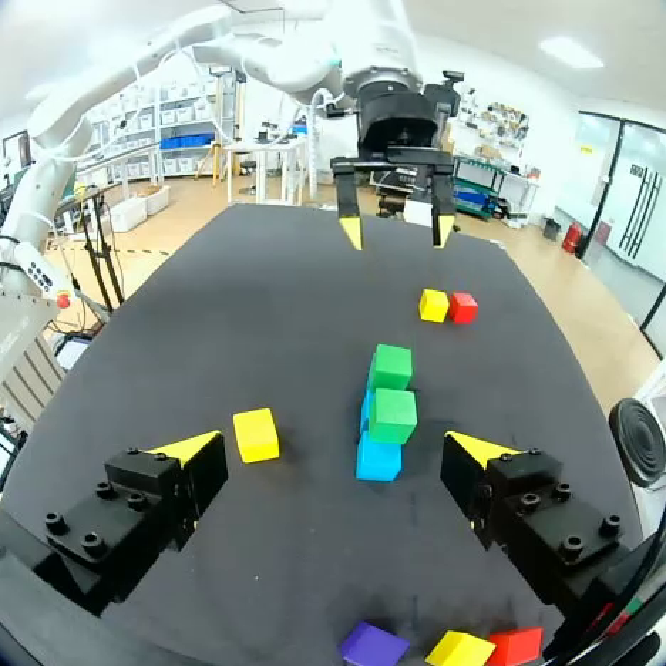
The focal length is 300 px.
1. To slide the red cube @ (464, 306) toward the centre of the photo, which side of it should you push on, left or right?
right
2. Which wording, farther from or closer to, turns 'the green cube @ (394, 419) is ___ the lens than the end yellow cube @ (436, 302)' into an incorrect statement?
farther from
3. Suppose a radar at the camera lens pinged once. Would the echo off the end yellow cube @ (436, 302) arrive before the echo off the green cube @ (394, 419)?
no
